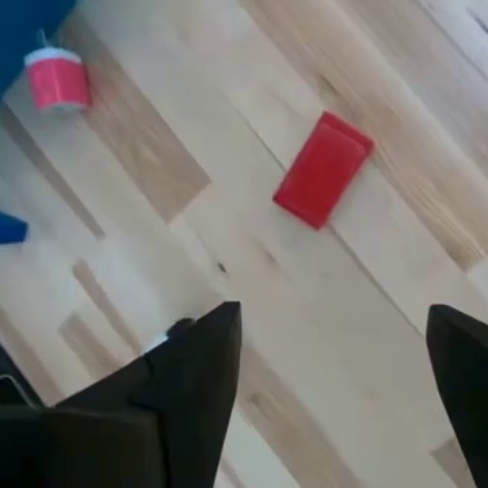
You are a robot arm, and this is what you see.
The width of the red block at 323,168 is 3 centimetres.
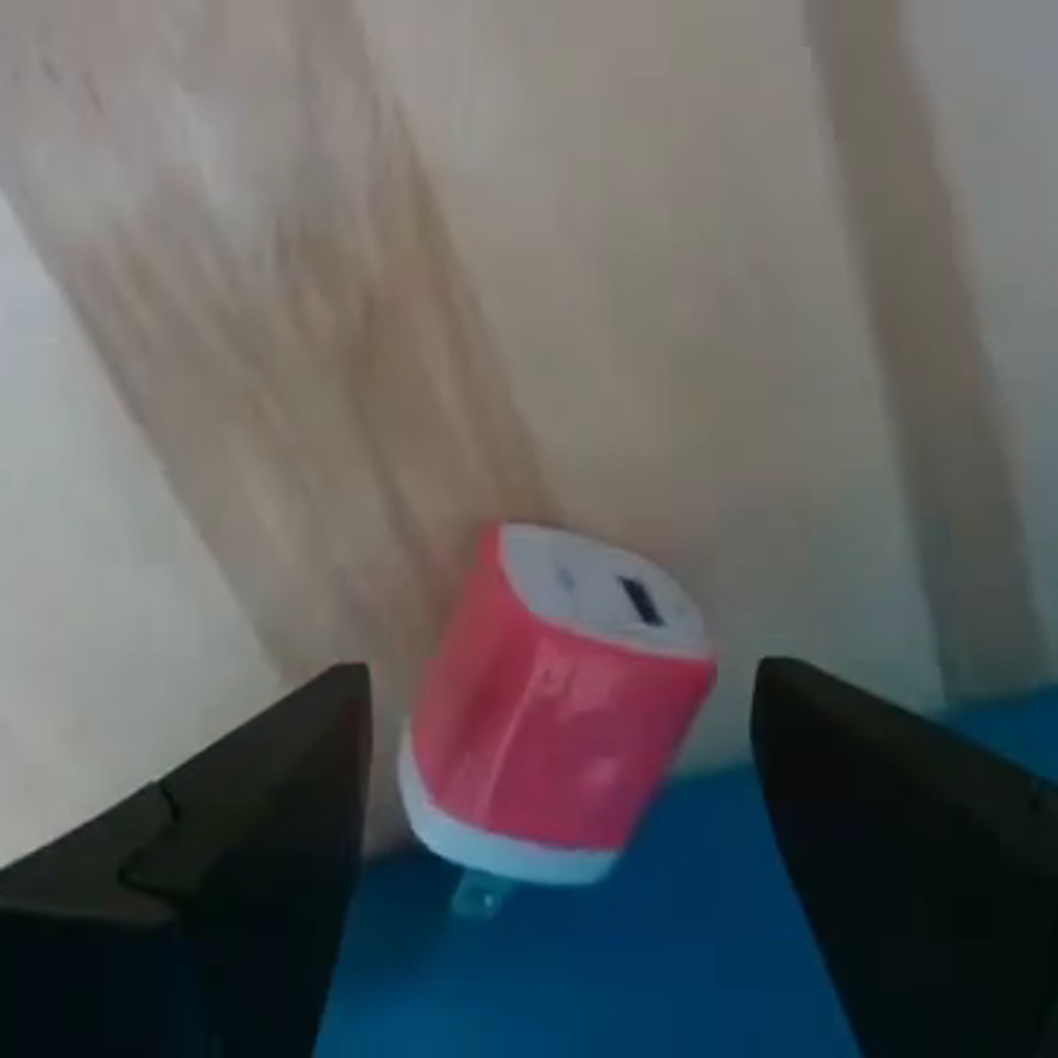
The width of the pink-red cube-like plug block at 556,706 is 3 centimetres.
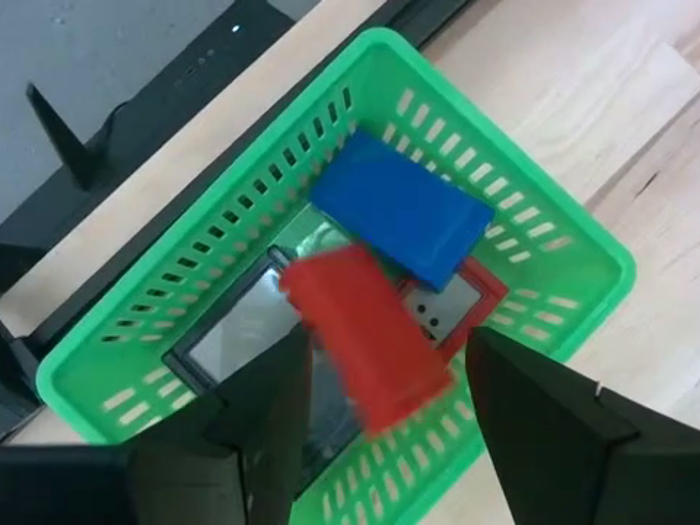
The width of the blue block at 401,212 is 4 centimetres.
